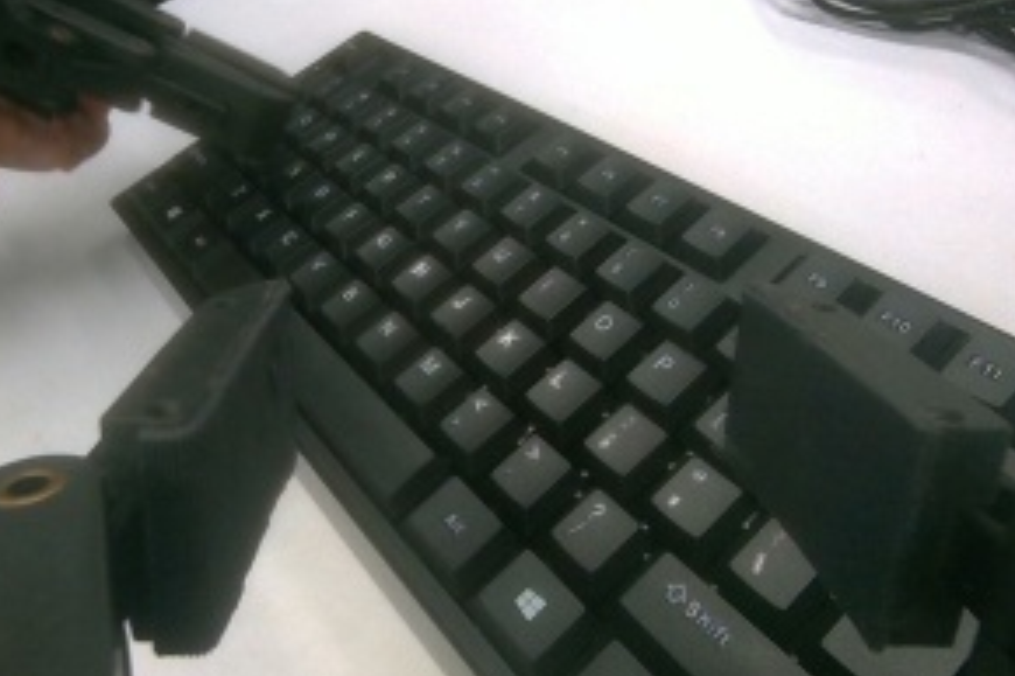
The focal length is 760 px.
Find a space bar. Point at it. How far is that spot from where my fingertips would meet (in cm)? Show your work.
Where the fingertips would meet: at (503, 324), depth ≈ 11.2 cm
Space bar: at (390, 464), depth ≈ 17.8 cm
Forward = object depth − fingertip depth = 17.8 − 11.2 = 6.6 cm
Right of the fingertips ≈ -2.1 cm
Down from the fingertips ≈ 3.6 cm
Distance = √(forward² + right² + down²) = √(6.6² + (-2.1)² + 3.6²) = 7.8 cm
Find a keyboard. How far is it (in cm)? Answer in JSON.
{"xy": [519, 271], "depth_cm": 20.5}
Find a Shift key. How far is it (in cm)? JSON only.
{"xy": [694, 632], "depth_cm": 13.6}
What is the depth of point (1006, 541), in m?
0.06
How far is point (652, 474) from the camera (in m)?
0.16
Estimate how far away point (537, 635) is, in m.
0.14
